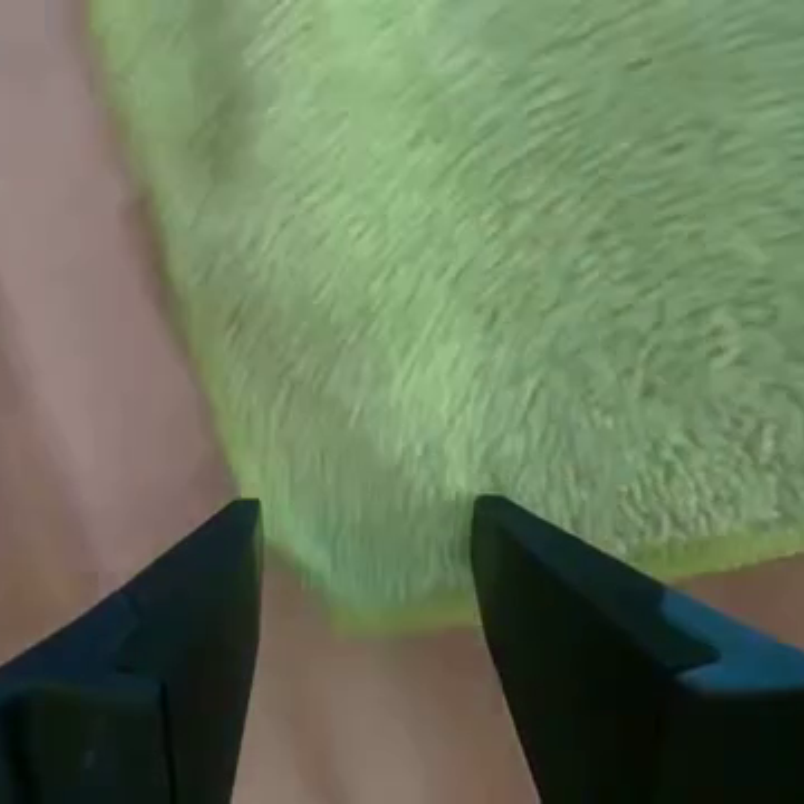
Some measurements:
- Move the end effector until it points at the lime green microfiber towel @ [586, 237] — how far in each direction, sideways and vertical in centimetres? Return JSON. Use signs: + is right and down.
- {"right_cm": 3.0, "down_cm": -4.2}
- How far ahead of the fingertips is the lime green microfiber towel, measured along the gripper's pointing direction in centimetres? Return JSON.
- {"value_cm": 0.8}
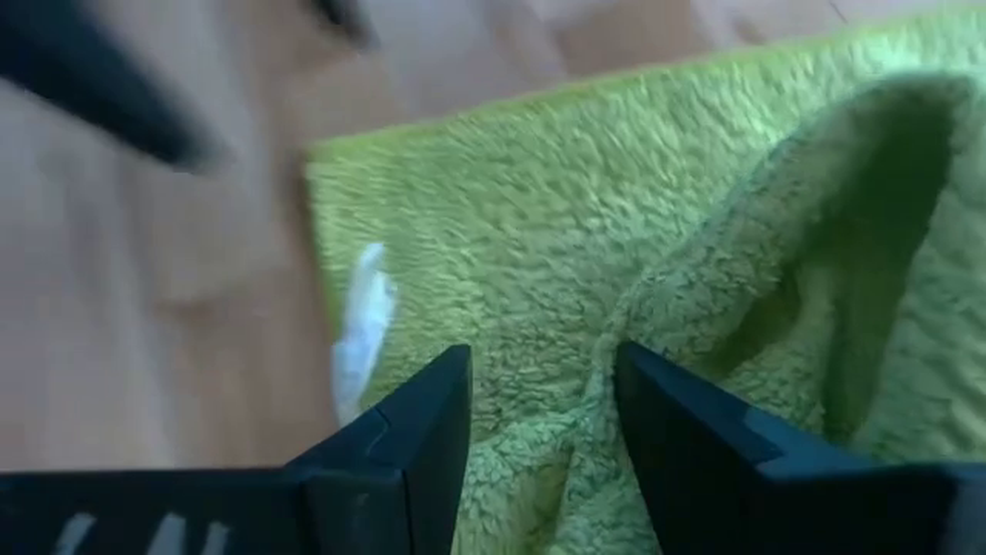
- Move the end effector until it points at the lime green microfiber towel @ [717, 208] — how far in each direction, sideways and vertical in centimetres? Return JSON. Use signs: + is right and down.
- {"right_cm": 4.0, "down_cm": -3.1}
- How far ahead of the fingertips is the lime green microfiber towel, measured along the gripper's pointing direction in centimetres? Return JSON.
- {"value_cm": 1.7}
